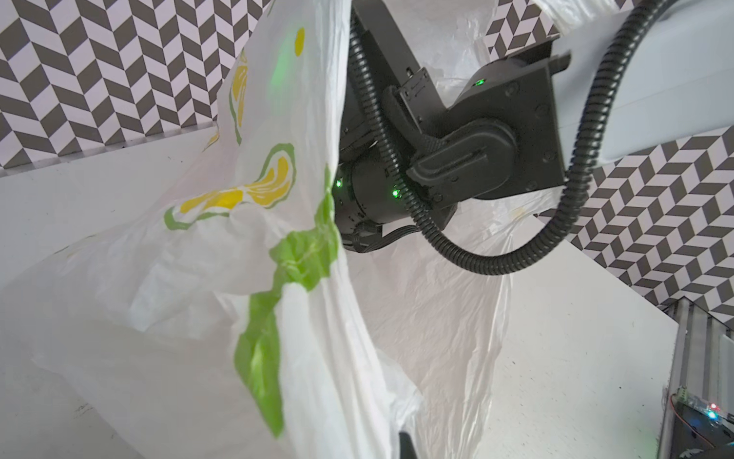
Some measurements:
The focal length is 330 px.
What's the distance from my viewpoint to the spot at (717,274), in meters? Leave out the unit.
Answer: 0.476
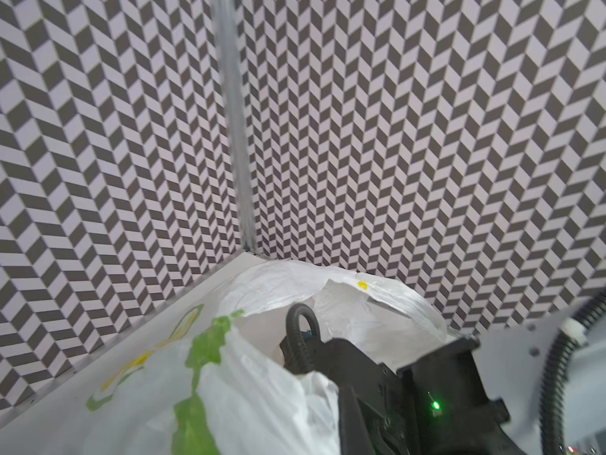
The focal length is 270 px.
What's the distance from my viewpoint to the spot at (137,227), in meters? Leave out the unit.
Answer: 0.509
